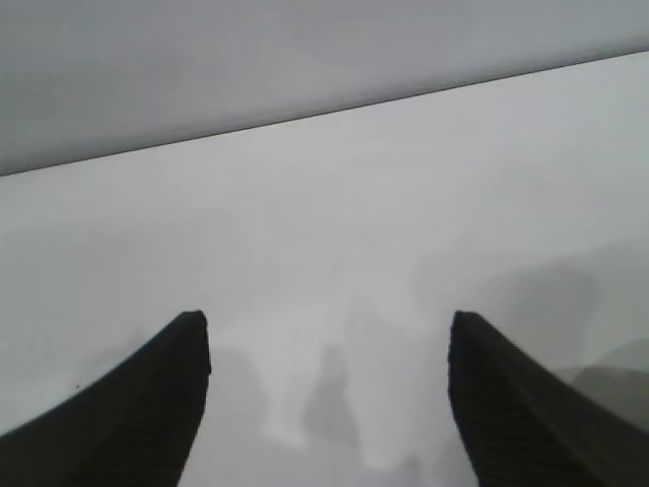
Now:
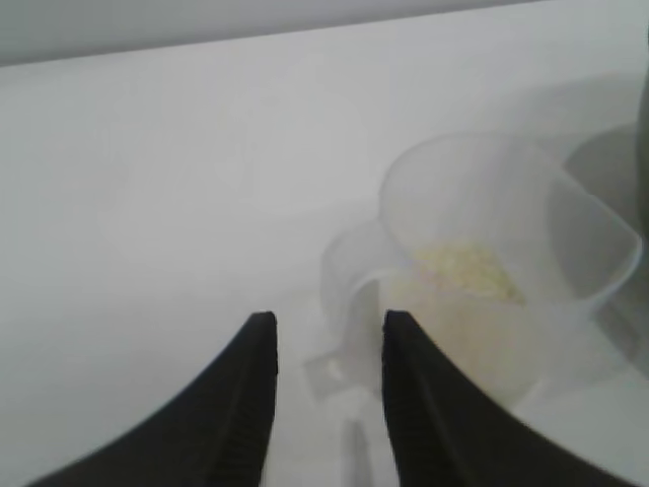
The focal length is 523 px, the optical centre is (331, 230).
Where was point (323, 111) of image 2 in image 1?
[261, 328]
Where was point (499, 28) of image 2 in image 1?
[478, 139]
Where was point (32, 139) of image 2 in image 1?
out of view
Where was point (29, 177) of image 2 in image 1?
out of view
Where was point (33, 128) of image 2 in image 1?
out of view
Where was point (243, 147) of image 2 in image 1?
hidden
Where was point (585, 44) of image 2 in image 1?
[575, 177]
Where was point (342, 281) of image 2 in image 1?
out of view
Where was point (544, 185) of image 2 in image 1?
hidden
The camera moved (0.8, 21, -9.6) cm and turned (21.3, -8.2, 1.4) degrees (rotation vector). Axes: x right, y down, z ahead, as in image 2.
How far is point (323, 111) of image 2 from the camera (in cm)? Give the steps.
Match in image 1: (261, 328)
Lens distortion: small
Without the rotation = (261, 328) rotated by (-21.3, 8.2, -1.4) degrees = (338, 555)
Shift in y = 555 - 111 = 444 px
Pixels from centre = 555 - 230 = 325 px
Depth = (focal length * move down - pixels from centre * move ahead) / shift = (523 * 21 - 325 * (-9.6)) / 444 = (10983 - (-3120)) / 444 = 14103 / 444 = 31.8 cm
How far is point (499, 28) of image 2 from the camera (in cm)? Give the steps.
Match in image 1: (478, 139)
Lens distortion: small
Without the rotation = (478, 139) rotated by (-21.3, 8.2, -1.4) degrees = (564, 332)
Shift in y = 332 - 28 = 304 px
Pixels from centre = 332 - 230 = 102 px
Depth = (focal length * move down - pixels from centre * move ahead) / shift = (523 * 21 - 102 * (-9.6)) / 304 = (10983 - (-979.2)) / 304 = 11962.2 / 304 = 39.3 cm
